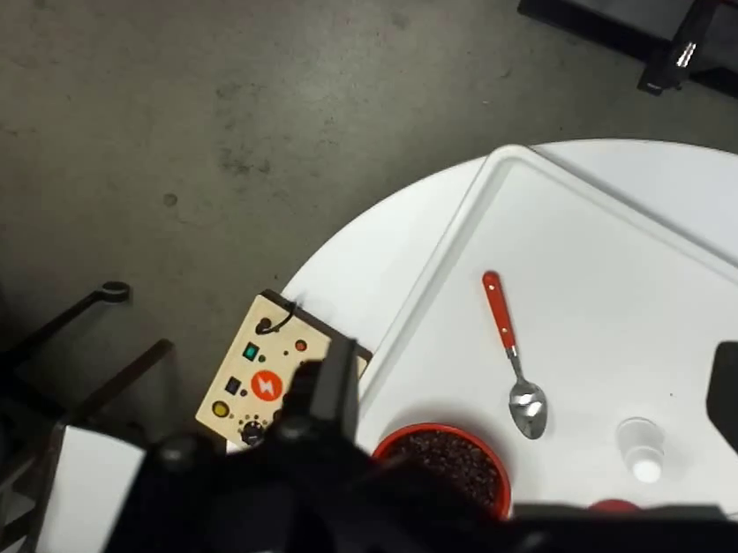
Can you tell if pixel <197, 195> is more than 100 cm away from the camera? Return a boolean. True
Please estimate how far pixel <448, 112> lies from pixel <520, 324>. Close to 88 cm.
what is distance between pixel <116, 423> and pixel <175, 1> My estimate is 123 cm.
How far does pixel <116, 423> lie from the point of view of this shot? 202 cm or so.
Estimate the distance from the camera to pixel <175, 1>. Depth: 163 cm.
From the camera's point of view, which is nearer: pixel <448, 112> or pixel <520, 324>? Looks like pixel <520, 324>.
How much extra distance from the camera does pixel <111, 422> have compared with pixel <460, 192>? I'd say 131 cm.
Compute the norm of the vector from pixel <460, 192> to pixel <111, 422>. ~167 cm
